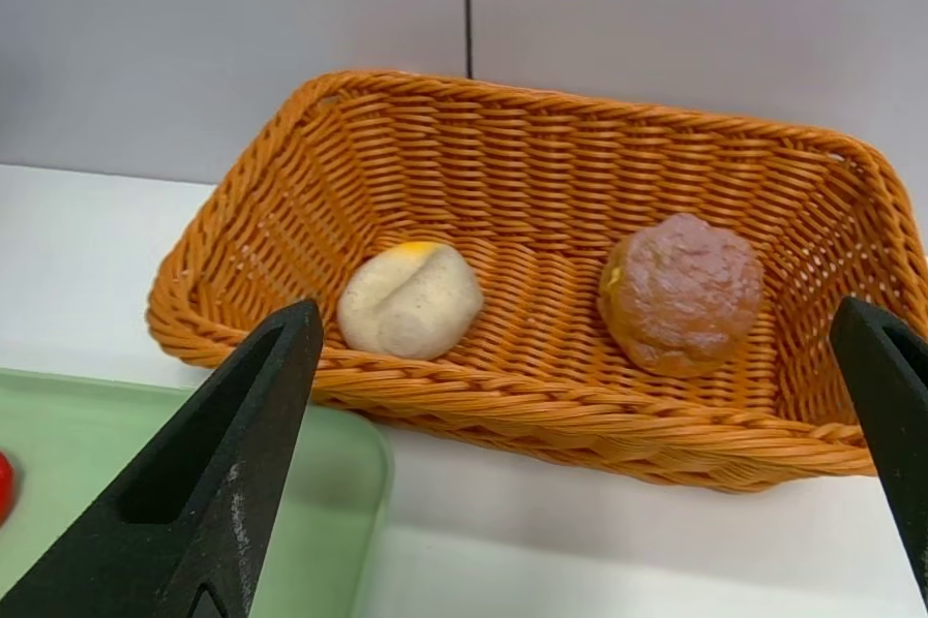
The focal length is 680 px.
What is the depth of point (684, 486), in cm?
31.3
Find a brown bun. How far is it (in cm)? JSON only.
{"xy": [683, 275], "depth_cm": 29.0}
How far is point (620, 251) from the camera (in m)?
0.318
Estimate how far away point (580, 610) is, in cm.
27.3
